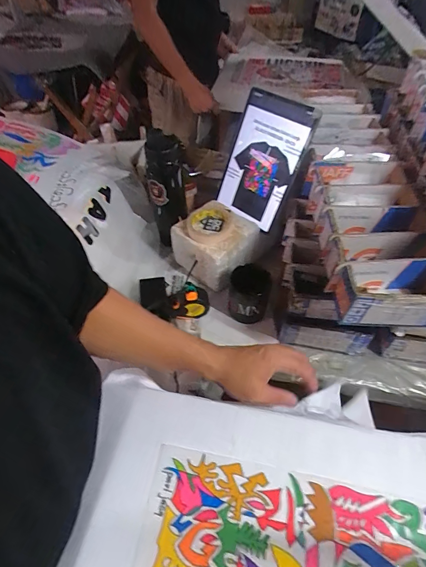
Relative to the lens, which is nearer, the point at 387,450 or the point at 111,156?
the point at 387,450

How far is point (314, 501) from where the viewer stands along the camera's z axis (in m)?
0.391

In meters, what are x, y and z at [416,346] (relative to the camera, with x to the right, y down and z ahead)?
(0.361, 0.113, 0.604)

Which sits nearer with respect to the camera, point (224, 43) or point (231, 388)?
point (231, 388)

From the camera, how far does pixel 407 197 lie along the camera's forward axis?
1.980ft

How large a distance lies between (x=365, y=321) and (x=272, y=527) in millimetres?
289

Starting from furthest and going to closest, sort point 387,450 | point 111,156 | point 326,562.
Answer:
1. point 111,156
2. point 387,450
3. point 326,562

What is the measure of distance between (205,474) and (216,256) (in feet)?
1.261

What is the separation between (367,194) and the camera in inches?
23.84

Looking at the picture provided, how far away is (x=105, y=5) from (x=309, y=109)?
7.370ft

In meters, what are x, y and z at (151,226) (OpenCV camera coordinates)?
(-0.150, -0.139, 0.833)

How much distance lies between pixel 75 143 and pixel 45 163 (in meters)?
0.111

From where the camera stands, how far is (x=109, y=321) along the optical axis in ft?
1.425

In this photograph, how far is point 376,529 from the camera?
373 mm

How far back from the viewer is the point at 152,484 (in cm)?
40.5

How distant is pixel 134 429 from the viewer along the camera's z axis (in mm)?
446

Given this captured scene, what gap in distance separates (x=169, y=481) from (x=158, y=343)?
164 mm

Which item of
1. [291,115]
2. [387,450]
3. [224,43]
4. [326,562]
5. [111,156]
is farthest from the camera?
[224,43]

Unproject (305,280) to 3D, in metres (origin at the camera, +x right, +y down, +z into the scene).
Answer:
(0.160, -0.004, 0.584)

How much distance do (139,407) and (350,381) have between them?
0.387 meters

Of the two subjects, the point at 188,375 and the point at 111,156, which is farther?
the point at 111,156

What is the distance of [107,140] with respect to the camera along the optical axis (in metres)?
1.007

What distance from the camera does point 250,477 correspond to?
16.06 inches
